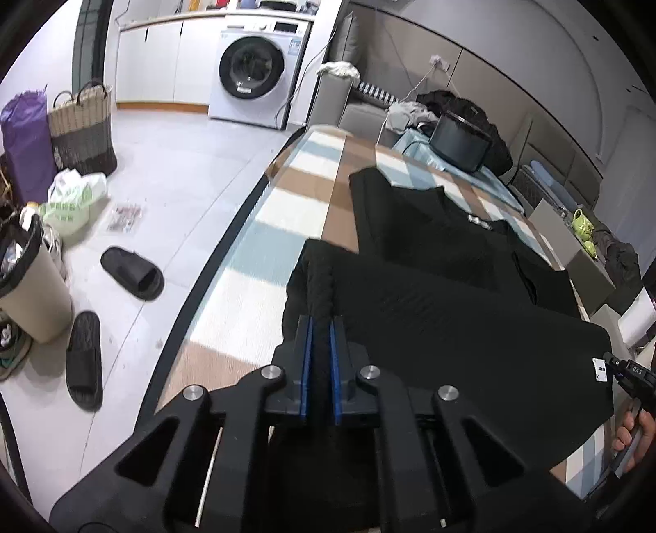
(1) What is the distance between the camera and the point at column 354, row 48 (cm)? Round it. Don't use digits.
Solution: One hundred forty-one centimetres.
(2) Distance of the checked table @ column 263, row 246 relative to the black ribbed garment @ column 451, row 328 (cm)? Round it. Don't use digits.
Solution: Nineteen centimetres.
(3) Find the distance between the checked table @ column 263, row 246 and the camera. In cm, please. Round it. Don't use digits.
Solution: Twenty-five centimetres.
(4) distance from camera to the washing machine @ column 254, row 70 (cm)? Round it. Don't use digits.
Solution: One hundred forty-seven centimetres.
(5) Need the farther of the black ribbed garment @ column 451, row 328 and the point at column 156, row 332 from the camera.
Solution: The point at column 156, row 332.
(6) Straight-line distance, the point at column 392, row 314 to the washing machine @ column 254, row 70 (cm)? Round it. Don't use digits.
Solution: Two hundred two centimetres.
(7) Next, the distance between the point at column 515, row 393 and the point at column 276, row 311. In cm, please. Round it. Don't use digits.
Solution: Twenty-four centimetres.
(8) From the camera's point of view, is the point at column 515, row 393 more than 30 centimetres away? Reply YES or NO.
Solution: NO.
